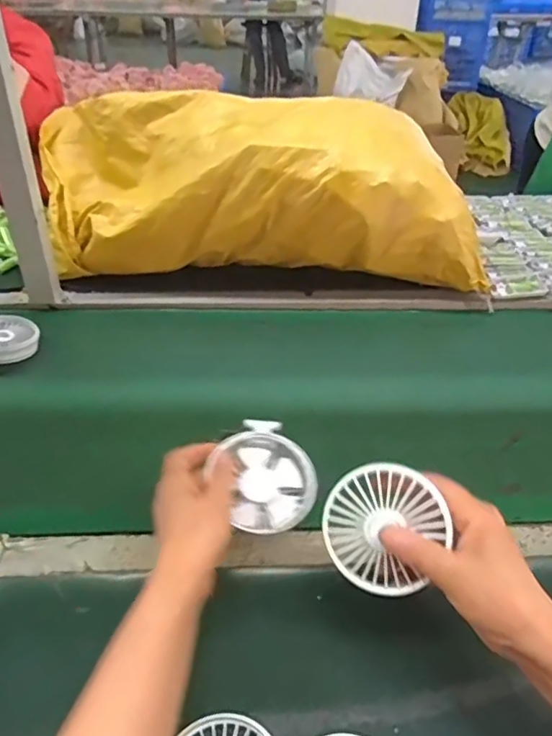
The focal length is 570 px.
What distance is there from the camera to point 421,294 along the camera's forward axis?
858mm

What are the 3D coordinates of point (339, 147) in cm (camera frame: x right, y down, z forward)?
(9.3, -32.1, 82.5)

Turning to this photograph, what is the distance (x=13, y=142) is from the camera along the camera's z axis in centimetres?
69.3

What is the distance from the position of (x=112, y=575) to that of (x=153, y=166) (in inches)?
24.58

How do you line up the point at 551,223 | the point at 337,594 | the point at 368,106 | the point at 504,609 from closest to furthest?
the point at 504,609 < the point at 337,594 < the point at 368,106 < the point at 551,223

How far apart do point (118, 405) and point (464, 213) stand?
1.813 feet

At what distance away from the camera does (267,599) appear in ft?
1.457

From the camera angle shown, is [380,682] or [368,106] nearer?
[380,682]

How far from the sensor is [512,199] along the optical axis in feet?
3.768

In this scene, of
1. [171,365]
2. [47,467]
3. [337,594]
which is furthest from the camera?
[171,365]

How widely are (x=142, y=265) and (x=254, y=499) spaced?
48.3 centimetres

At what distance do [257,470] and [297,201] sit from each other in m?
0.434

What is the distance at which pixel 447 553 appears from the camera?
37.2 centimetres

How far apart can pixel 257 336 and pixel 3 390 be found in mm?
325

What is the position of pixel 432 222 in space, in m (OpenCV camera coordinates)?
(0.222, -0.205, 0.802)

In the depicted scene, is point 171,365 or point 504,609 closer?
point 504,609

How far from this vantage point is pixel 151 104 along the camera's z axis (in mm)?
855

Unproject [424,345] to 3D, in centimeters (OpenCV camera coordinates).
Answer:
(19.8, -3.0, 75.9)

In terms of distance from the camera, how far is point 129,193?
0.880m

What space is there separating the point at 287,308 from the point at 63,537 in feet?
1.460

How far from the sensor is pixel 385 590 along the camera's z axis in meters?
0.395

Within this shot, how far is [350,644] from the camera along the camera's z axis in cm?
43.6

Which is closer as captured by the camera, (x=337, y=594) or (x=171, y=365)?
(x=337, y=594)
